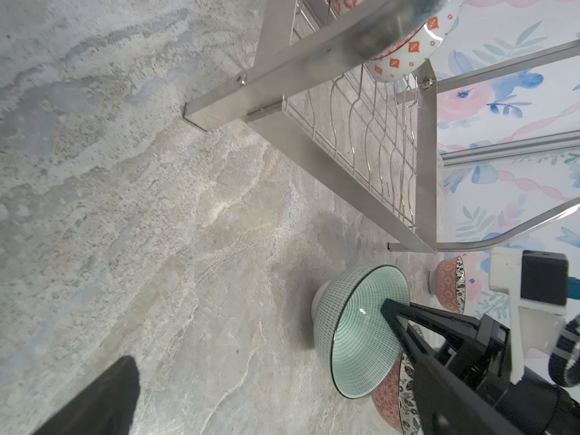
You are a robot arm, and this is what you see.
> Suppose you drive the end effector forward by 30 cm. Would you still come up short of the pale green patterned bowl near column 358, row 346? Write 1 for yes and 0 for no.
0
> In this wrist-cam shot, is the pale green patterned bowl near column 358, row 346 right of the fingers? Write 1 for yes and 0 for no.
1
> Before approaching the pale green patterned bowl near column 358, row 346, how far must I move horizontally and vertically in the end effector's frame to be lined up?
8.4 cm to the right, 16.6 cm down
